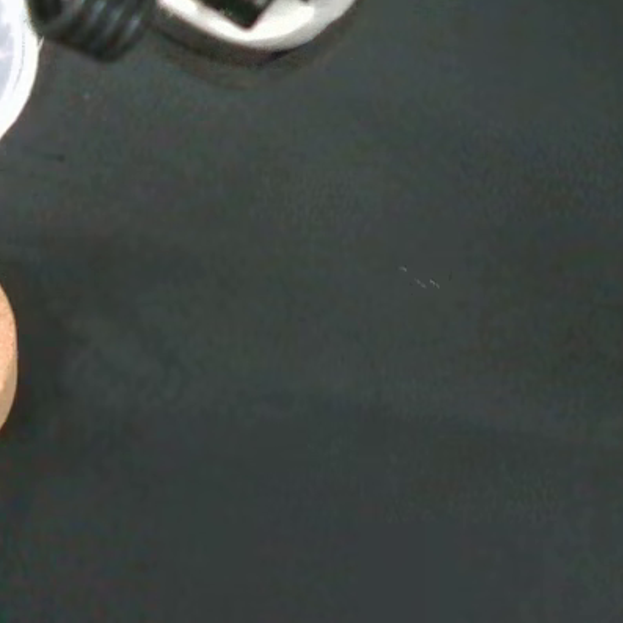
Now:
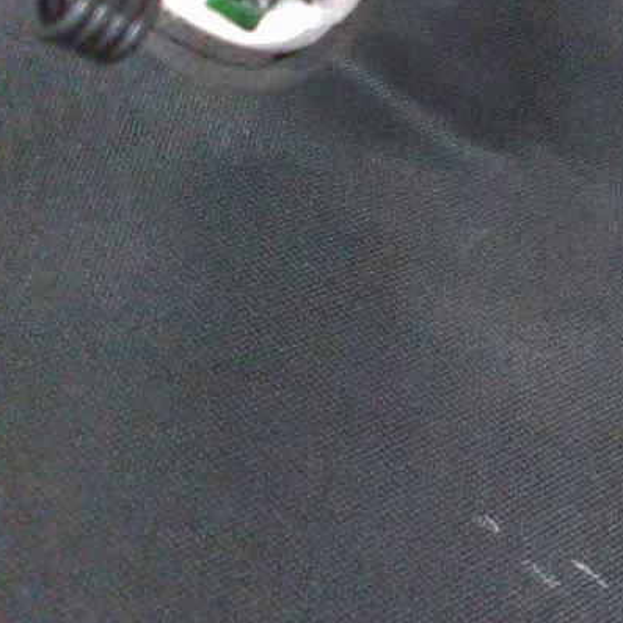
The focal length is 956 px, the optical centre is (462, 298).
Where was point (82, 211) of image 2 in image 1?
[271, 167]
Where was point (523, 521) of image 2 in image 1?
[419, 264]
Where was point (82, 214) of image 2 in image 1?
[271, 168]
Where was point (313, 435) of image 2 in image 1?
[351, 236]
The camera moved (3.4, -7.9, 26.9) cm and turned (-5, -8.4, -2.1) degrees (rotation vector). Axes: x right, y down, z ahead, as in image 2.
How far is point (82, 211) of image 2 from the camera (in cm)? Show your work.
Match in image 1: (271, 167)
Lens distortion: small
Without the rotation = (271, 167) rotated by (5, 8.4, 2.1) degrees = (418, 79)
Parallax in x = 418 - 82 = 336 px
Pixels from centre = 418 - 462 = -44 px
Depth = (focal length * move right - pixels from centre * move ahead) / parallax = (956 * 3.4 - (-44) * 26.9) / 336 = (3250.4 - (-1183.6)) / 336 = 4434 / 336 = 13.2 cm
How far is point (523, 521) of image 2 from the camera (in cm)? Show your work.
Match in image 1: (419, 264)
Lens distortion: small
Without the rotation = (419, 264) rotated by (5, 8.4, 2.1) degrees = (563, 181)
Parallax in y = 181 - 521 = -340 px
Pixels from centre = 181 - 298 = -117 px
Depth = (focal length * move down - pixels from centre * move ahead) / parallax = (956 * (-7.9) - (-117) * 26.9) / (-340) = (-7552.4 - (-3147.3)) / (-340) = -4405.1 / (-340) = 13.0 cm
